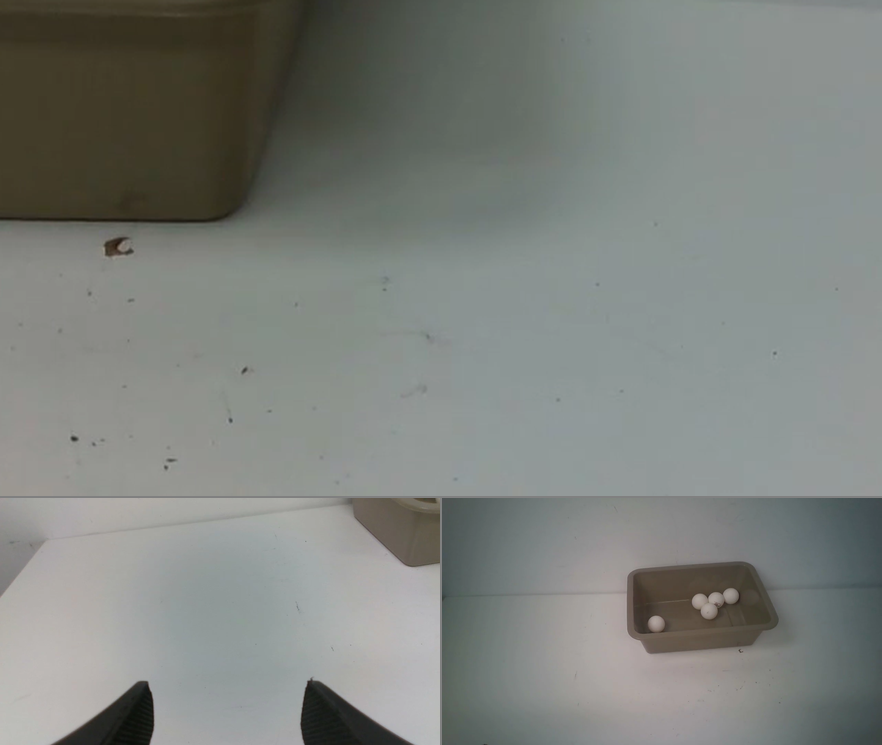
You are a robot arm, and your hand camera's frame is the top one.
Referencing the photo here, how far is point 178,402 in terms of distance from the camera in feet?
1.25

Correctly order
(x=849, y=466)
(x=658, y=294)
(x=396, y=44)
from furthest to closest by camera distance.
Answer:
1. (x=396, y=44)
2. (x=658, y=294)
3. (x=849, y=466)

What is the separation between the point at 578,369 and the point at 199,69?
134 mm

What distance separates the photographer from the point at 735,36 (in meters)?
0.55

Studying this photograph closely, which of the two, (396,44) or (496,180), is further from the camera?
(396,44)

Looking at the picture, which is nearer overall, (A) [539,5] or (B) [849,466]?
(B) [849,466]

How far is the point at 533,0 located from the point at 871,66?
0.479 ft

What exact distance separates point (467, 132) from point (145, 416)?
0.17 meters

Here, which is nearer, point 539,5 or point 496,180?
point 496,180

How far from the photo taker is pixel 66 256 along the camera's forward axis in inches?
17.22

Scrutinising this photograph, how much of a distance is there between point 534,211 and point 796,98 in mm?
127

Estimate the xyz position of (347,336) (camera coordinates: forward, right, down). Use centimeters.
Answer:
(40.1, -2.6, 2.5)

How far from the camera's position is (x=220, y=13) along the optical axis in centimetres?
37.2

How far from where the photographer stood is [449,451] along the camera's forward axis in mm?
359

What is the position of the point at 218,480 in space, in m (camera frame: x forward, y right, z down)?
(0.355, -0.055, 0.058)

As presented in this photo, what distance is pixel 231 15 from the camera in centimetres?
37.4

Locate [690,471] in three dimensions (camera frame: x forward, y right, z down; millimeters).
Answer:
(348, 63, 57)

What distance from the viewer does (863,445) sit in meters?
0.35

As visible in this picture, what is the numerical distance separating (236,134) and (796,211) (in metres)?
0.18

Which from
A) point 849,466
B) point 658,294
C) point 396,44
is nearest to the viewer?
point 849,466

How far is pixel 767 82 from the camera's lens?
20.46 inches

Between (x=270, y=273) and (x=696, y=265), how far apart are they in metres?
0.13

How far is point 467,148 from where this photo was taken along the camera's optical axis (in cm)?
48.4
